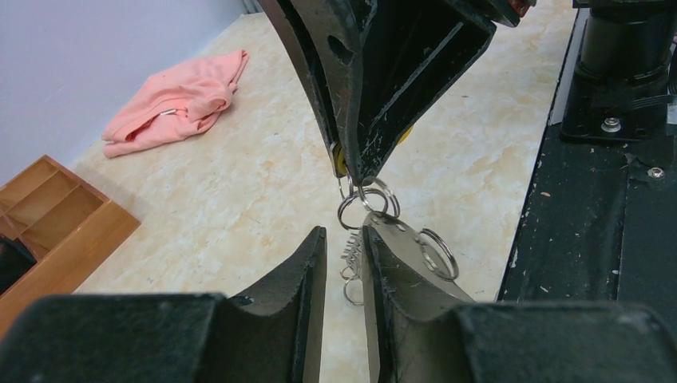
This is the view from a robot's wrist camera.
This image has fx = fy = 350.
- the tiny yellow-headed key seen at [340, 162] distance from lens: 145 mm
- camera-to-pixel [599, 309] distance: 34 mm
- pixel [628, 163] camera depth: 260 mm
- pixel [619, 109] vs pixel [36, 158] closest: pixel [619, 109]
